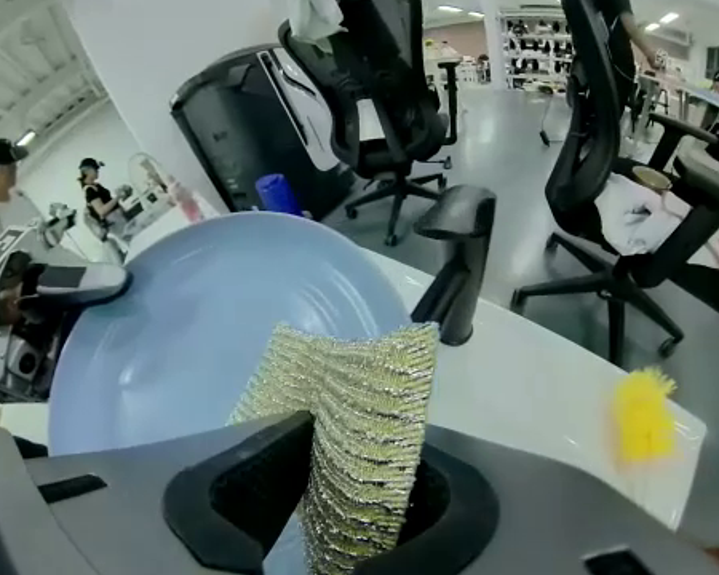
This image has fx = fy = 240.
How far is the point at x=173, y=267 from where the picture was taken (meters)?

0.164 meters

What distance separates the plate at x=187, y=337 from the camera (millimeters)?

159 millimeters

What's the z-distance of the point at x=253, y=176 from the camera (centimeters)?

116.9 centimeters

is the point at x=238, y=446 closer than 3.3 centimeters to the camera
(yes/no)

No

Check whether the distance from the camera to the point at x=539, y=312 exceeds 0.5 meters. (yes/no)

Yes

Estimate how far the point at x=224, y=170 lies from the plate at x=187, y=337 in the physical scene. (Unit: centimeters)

142.6 centimeters

